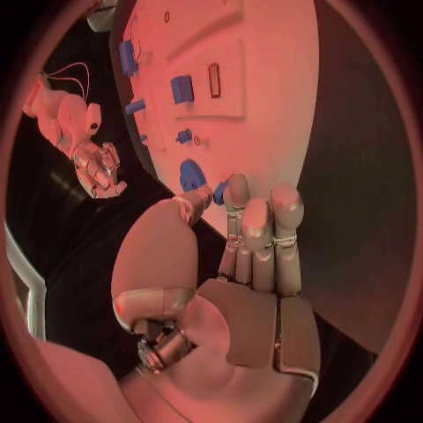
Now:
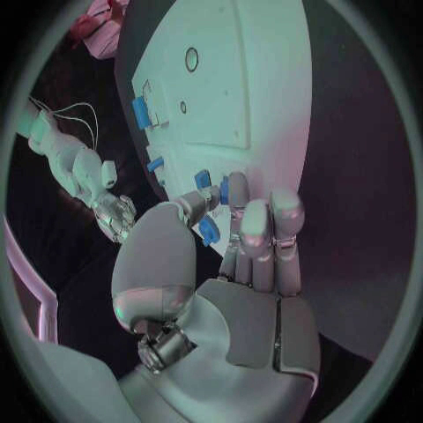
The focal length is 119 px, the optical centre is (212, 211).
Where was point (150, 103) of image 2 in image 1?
[135, 36]
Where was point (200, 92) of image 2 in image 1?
out of view
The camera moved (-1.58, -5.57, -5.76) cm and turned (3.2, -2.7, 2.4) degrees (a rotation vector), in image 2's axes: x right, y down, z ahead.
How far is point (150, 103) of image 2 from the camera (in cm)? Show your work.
Same point in image 1: (135, 36)
Lens distortion: too large to triangulate
Estimated depth ≈ 15.5 cm
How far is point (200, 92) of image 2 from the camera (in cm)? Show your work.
Same point in image 1: out of view, so can't triangulate
Estimated depth ≈ 10.0 cm
